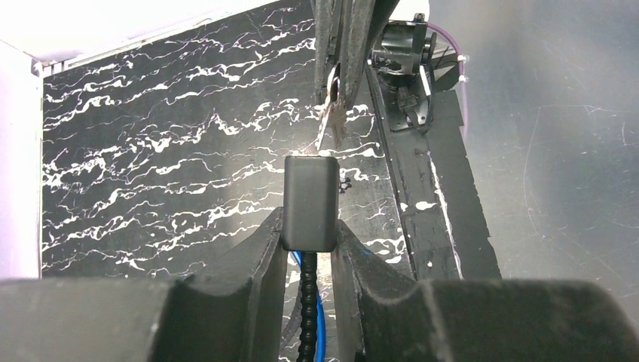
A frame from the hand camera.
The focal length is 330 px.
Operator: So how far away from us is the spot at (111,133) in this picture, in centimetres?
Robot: 66.8cm
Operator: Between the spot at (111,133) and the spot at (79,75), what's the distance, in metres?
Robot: 0.178m
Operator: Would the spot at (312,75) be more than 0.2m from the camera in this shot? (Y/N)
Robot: Y
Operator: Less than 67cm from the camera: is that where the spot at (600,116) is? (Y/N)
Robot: Y
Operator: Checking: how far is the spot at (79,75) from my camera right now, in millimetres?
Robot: 717mm
